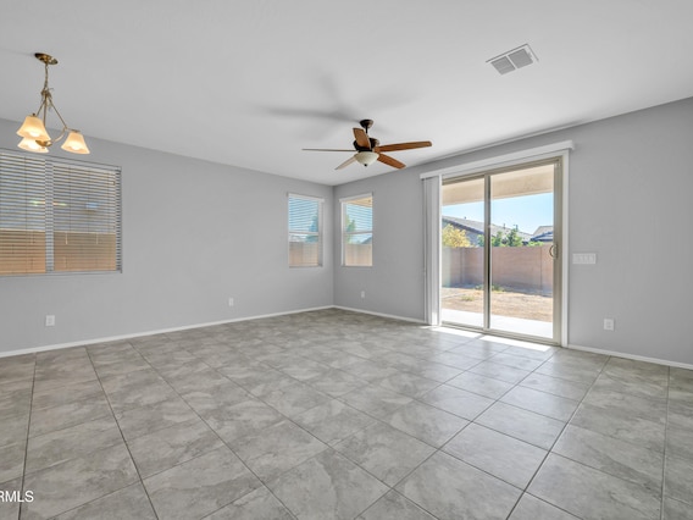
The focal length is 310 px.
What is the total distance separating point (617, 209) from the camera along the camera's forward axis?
3487 millimetres

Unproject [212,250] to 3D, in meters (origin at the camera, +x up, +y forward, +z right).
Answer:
(0.15, 5.00, -2.18)

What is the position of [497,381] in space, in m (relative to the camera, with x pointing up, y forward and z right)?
(-1.09, 2.83, 1.34)

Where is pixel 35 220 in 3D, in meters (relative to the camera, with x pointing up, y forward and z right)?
(0.47, 3.60, -3.70)

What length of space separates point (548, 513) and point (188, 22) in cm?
336

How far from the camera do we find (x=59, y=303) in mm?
3713

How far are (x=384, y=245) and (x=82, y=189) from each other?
459 centimetres

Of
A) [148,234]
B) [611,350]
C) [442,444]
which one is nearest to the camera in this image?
[442,444]

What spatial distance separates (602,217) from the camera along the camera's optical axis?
11.8 feet

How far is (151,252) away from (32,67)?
2.43 m

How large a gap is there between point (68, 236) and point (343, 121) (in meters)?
3.71

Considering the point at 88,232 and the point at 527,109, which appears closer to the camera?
the point at 527,109

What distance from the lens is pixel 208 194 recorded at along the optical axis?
4.93 meters

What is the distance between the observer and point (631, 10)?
201 centimetres

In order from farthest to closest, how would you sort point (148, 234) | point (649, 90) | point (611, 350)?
point (148, 234) > point (611, 350) > point (649, 90)

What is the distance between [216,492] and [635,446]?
2365 mm

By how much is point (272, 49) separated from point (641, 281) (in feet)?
13.8

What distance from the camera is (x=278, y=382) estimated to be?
9.10 feet

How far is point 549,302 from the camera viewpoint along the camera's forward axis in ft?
13.2

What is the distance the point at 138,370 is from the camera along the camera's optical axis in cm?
303

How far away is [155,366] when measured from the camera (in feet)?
10.3

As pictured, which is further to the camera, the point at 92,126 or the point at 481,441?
the point at 92,126
